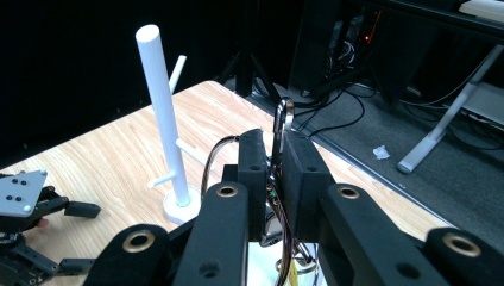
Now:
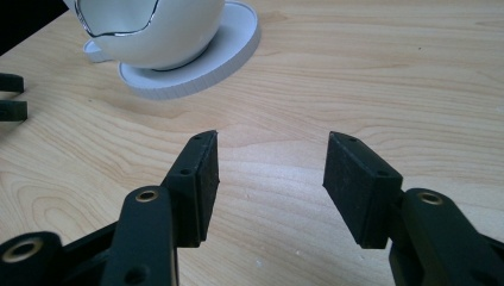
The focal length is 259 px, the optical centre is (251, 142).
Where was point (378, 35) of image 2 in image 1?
out of view
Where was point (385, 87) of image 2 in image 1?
out of view
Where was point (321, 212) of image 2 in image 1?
out of view
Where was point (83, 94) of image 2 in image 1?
hidden
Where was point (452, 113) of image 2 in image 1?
out of view
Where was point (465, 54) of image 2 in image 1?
out of view
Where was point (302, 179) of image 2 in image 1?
out of view
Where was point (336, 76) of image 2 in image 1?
out of view
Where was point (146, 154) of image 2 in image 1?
out of view
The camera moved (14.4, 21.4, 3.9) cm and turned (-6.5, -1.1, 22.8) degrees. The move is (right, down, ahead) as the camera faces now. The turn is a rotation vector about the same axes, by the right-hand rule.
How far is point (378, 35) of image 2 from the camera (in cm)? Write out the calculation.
In image 1: out of view, so can't triangulate
Depth ≈ 23.6 cm
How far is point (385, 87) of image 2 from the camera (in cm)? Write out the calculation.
In image 1: out of view, so can't triangulate
Depth ≈ 19.7 cm
